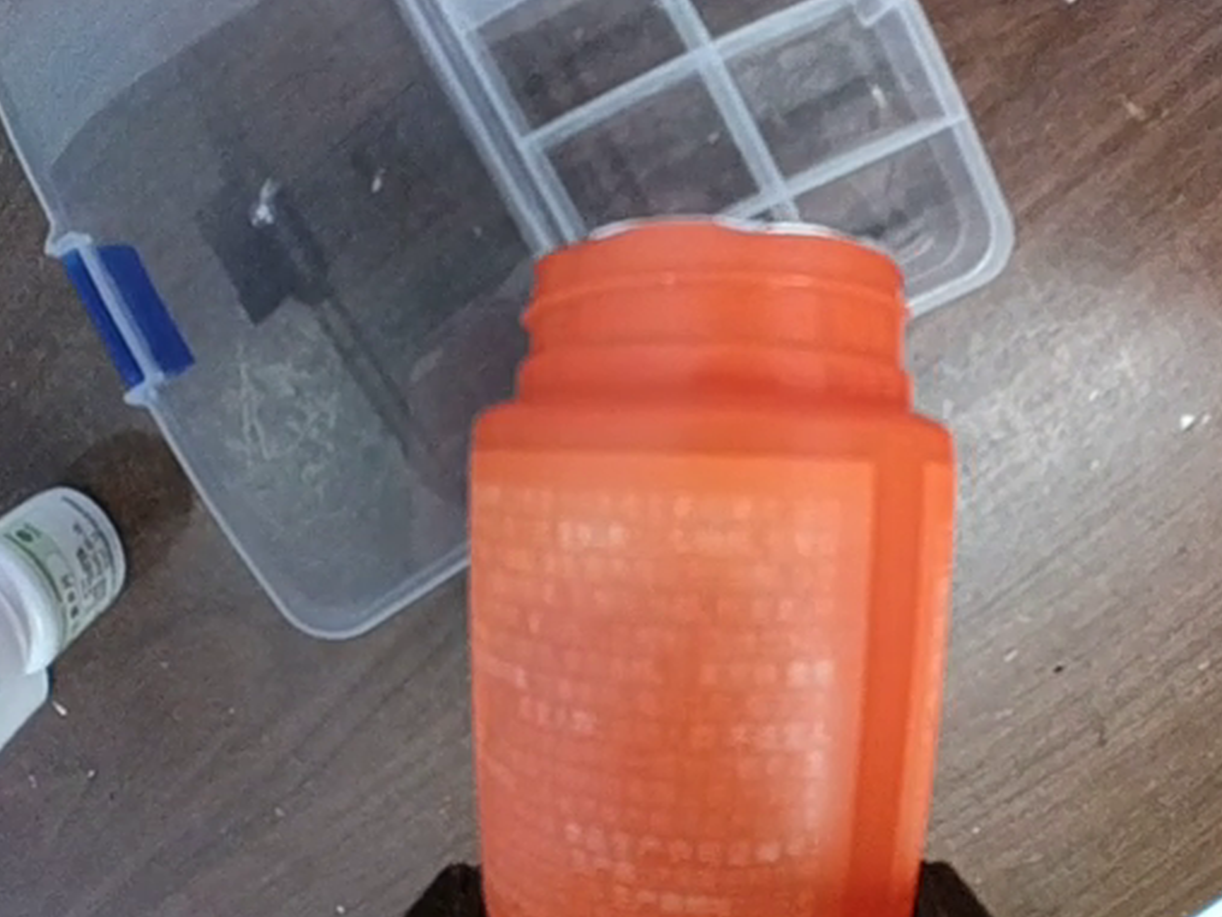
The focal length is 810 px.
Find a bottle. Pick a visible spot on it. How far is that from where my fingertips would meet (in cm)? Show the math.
Where the fingertips would meet: at (692, 911), depth ~ 9.3 cm
Bottle: at (715, 489), depth ~ 6.4 cm
Ahead = object depth - fingertip depth = 6.4 - 9.3 = -2.9 cm
Right of the fingertips ~ 0.1 cm
Down from the fingertips ~ -5.3 cm
Straight-line distance = sqrt(ahead**2 + right**2 + down**2) = sqrt((-2.9)**2 + 0.1**2 + (-5.3)**2) = 6.0 cm
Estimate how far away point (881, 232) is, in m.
0.134
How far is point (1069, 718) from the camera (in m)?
0.178
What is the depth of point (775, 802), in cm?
6.5
